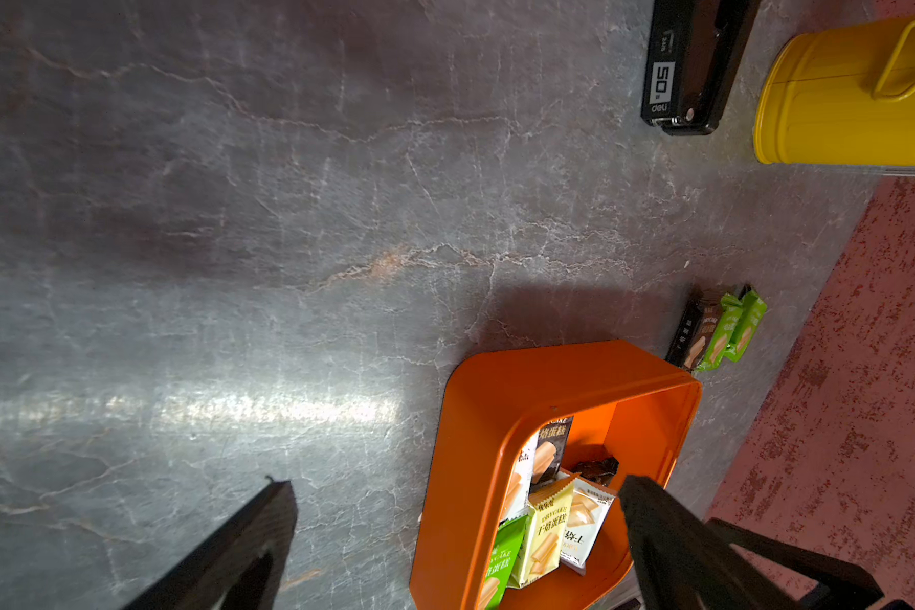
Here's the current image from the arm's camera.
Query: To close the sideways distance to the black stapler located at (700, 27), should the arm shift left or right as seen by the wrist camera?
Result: right
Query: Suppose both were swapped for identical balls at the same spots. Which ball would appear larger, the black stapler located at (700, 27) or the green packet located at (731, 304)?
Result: the black stapler
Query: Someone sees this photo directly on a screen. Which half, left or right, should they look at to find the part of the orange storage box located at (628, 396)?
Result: right
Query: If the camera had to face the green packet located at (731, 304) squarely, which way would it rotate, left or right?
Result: right
